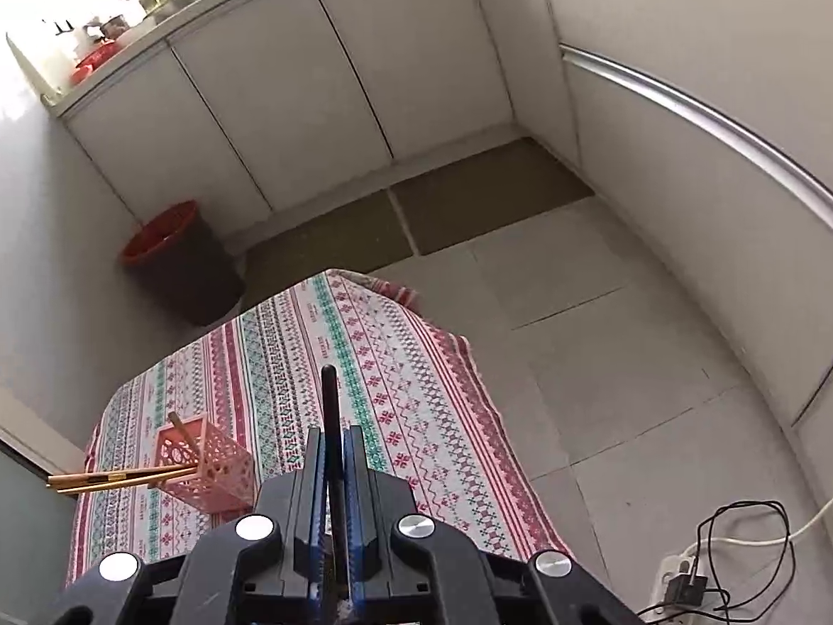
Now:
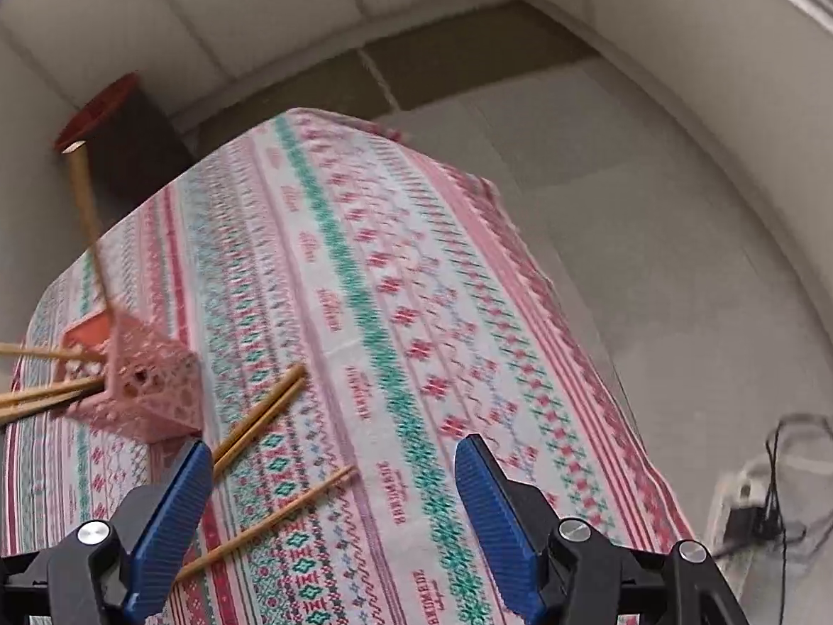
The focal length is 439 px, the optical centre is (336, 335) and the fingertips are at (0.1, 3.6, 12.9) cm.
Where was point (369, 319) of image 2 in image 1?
[371, 439]
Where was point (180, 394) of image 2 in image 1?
[240, 480]
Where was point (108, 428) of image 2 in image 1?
[185, 499]
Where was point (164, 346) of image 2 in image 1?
[230, 447]
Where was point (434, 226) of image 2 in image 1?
[419, 377]
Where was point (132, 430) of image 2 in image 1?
[202, 502]
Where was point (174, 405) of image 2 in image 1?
[236, 487]
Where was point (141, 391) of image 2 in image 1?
[217, 476]
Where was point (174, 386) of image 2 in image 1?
[237, 474]
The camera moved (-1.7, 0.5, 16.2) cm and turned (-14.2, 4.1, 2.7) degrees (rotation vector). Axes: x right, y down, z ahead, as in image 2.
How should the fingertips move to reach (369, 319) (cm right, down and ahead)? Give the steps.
In image 1: (371, 439)
Lens distortion: too large to triangulate
Depth by eye: about 30.5 cm
Right of the camera = (x - centre x) * depth / focal length = (369 - 336) * 30.5 / 439 = 2.3 cm
Down from the camera = (y - centre y) * depth / focal length = (319 - 335) * 30.5 / 439 = -1.1 cm
Offset = (right, down, depth) - fingertips = (2.3, -1.1, 30.5) - (0.1, 3.6, 12.9) = (2.2, -4.7, 17.6) cm
If I closed now, would that point be between the fingertips? no
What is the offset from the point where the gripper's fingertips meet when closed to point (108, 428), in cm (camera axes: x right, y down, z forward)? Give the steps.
In image 1: (185, 499)
Lens distortion: too large to triangulate
Depth by eye: about 28.8 cm
Right of the camera: about -16.8 cm
Down from the camera: about 6.8 cm
Offset = (right, down, depth) - fingertips = (-16.8, 6.8, 28.8) - (0.1, 3.6, 12.9) = (-16.9, 3.2, 15.9) cm
If I closed now, would that point be between the fingertips? no
